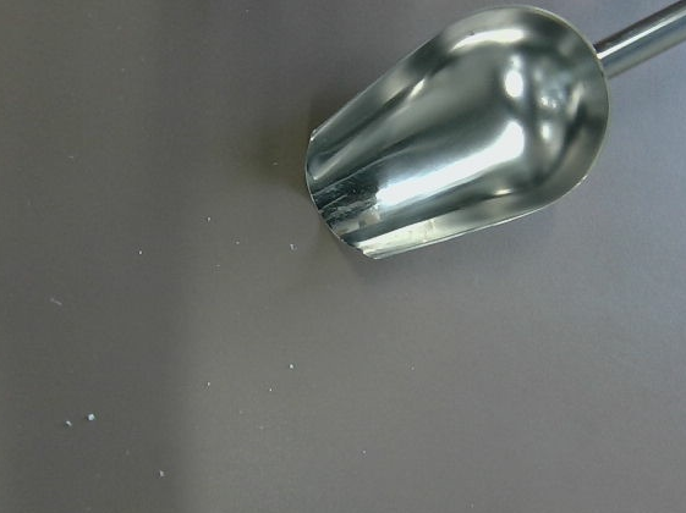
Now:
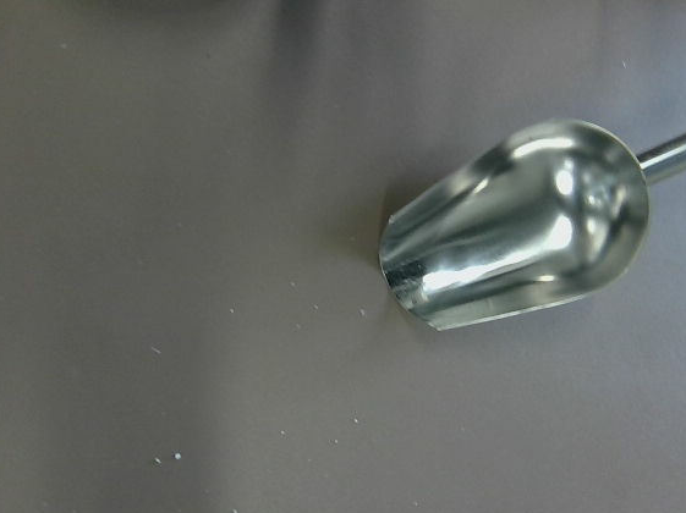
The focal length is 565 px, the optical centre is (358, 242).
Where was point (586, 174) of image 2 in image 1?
[537, 71]
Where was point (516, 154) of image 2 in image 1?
[457, 49]
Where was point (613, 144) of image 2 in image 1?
[566, 32]
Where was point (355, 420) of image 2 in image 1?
[290, 366]
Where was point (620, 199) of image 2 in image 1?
[577, 98]
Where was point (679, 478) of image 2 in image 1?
[653, 408]
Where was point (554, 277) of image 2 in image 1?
[504, 192]
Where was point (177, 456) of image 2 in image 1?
[91, 417]
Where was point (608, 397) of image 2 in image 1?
[573, 325]
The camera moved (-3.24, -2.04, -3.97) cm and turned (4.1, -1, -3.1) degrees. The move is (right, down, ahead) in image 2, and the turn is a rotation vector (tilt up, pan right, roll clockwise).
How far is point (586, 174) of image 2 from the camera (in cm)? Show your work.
In image 1: (537, 71)
Lens distortion: small
Without the rotation = (537, 71) rotated by (-4.1, 1, 3.1) degrees = (552, 123)
Disparity in y = 123 - 174 = -51 px
Pixels from centre = 123 - 242 = -119 px
Depth = (focal length * move down - pixels from centre * move ahead) / disparity = (565 * (-2.04) - (-119) * (-3.97)) / (-51) = (-1152.6 - 472.43) / (-51) = -1625.03 / (-51) = 31.9 cm
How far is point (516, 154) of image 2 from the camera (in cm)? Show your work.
In image 1: (457, 49)
Lens distortion: small
Without the rotation = (457, 49) rotated by (-4.1, 1, 3.1) degrees = (474, 98)
Disparity in y = 98 - 154 = -56 px
Pixels from centre = 98 - 242 = -144 px
Depth = (focal length * move down - pixels from centre * move ahead) / disparity = (565 * (-2.04) - (-144) * (-3.97)) / (-56) = (-1152.6 - 571.68) / (-56) = -1724.28 / (-56) = 30.8 cm
